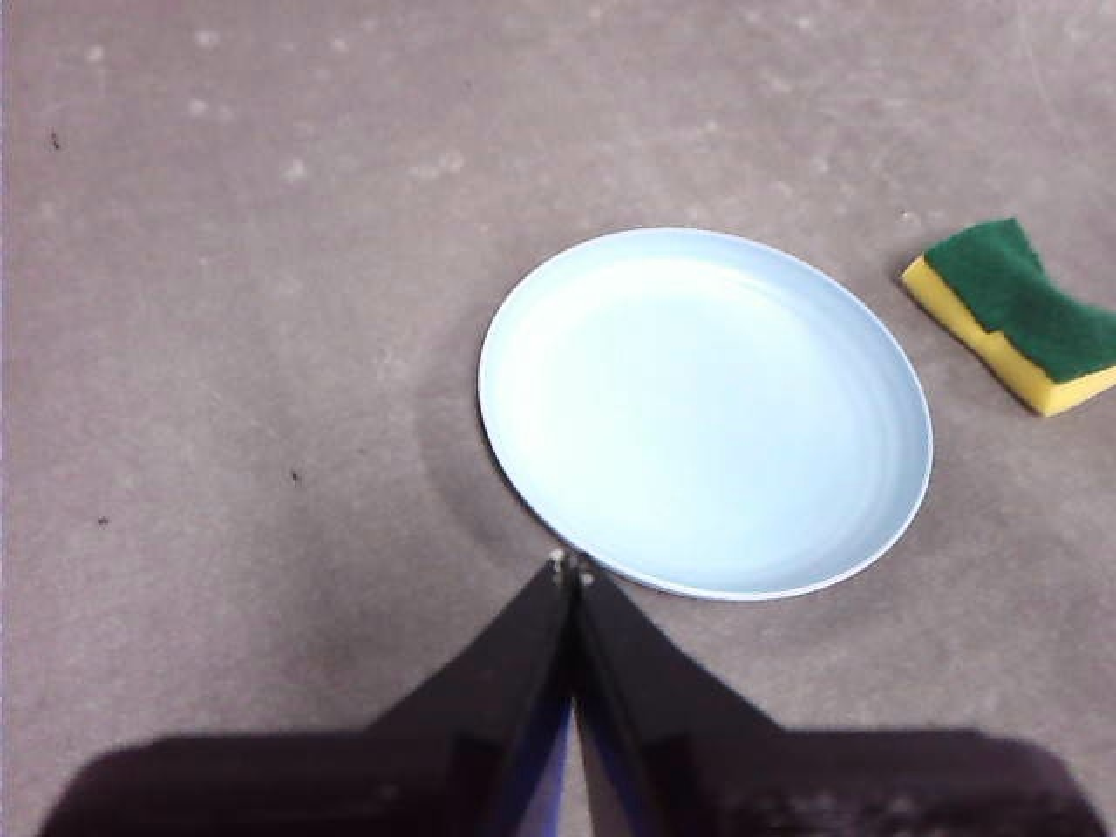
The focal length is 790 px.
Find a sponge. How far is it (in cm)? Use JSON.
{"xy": [982, 283], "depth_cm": 40.8}
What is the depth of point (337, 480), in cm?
33.6
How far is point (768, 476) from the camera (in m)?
0.354
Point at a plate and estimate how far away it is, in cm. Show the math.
Location: (700, 408)
Opposite edges: (481, 358), (929, 470)
Span in the image = sqrt((929 - 481)^2 + (470 - 358)^2) = 462 px
True span: about 20.3 cm
Distance from the camera = focal length * true span / span in the image = 790 * 20.3 / 462 = 34.7 cm
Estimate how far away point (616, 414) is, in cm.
36.6
